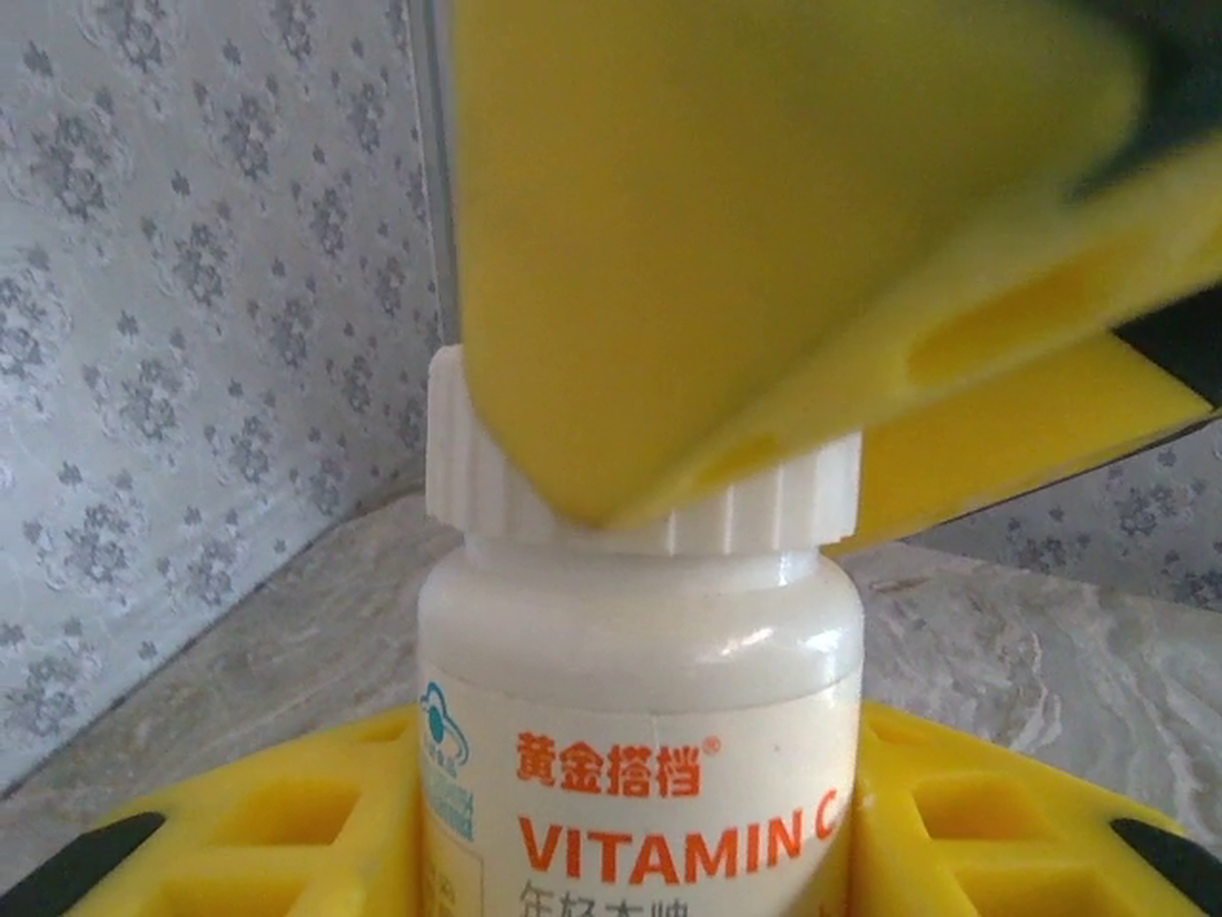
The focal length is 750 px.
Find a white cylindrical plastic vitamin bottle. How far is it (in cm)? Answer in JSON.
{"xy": [642, 696], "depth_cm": 5.9}
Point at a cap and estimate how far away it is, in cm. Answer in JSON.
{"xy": [795, 507], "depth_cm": 6.2}
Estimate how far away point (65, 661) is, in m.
0.418
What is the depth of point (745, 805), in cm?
6.1
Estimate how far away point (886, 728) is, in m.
0.083
